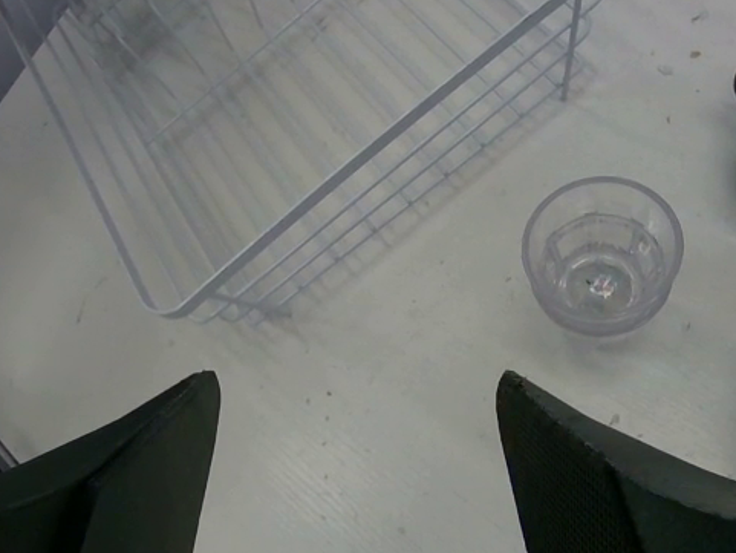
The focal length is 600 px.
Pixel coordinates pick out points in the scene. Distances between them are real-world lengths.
- Distance from the point at 262,380 to the point at 603,39?
- 32.1cm
- Does the point at 262,380 appear closer to the camera than the point at 127,227 in this picture?
- Yes
- Work out how far the point at 603,39 is from the camera's viewpoint.
- 40.3cm
- Who's closer to the camera, the point at 409,187 or the point at 576,403?
- The point at 576,403
- depth from camera for the point at 262,431
- 39.5cm
